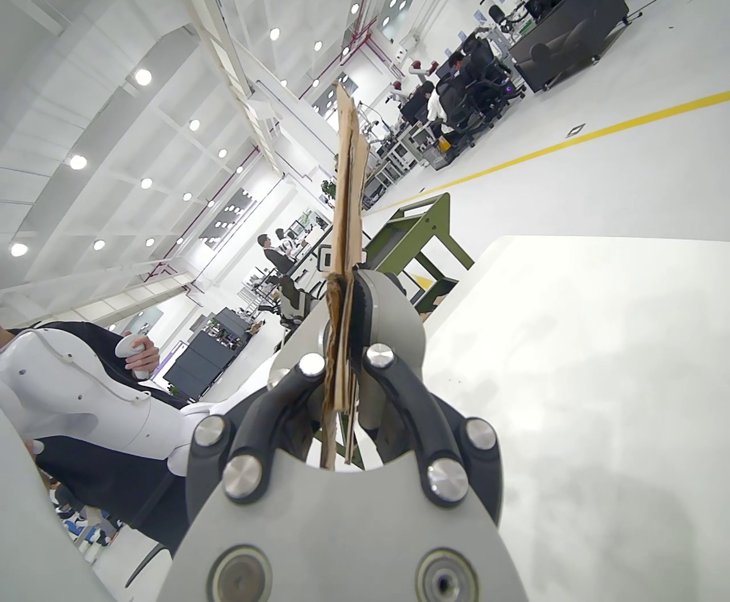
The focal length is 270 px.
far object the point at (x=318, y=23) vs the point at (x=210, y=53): point at (x=318, y=23)
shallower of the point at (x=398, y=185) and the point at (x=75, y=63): point at (x=75, y=63)
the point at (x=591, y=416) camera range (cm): 29
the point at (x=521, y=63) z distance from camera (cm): 314
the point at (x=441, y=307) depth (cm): 70
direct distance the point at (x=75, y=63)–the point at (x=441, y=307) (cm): 392
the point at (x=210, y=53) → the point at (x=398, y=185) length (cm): 383
